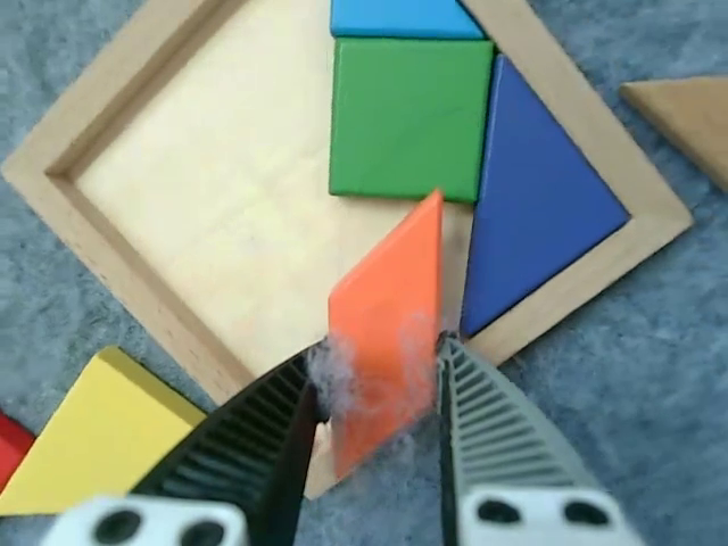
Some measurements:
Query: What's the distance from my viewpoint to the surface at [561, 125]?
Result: Roughly 10.9 centimeters from the viewpoint.
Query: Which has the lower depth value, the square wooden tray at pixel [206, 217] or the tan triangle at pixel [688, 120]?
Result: the tan triangle
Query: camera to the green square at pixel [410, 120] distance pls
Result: I'd say 11.3 centimeters.
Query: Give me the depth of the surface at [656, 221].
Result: Somewhere near 11.1 centimeters.
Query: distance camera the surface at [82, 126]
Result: The camera is 12.5 centimeters from the surface at [82, 126].
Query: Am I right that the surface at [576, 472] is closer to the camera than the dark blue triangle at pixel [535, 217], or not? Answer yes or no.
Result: yes
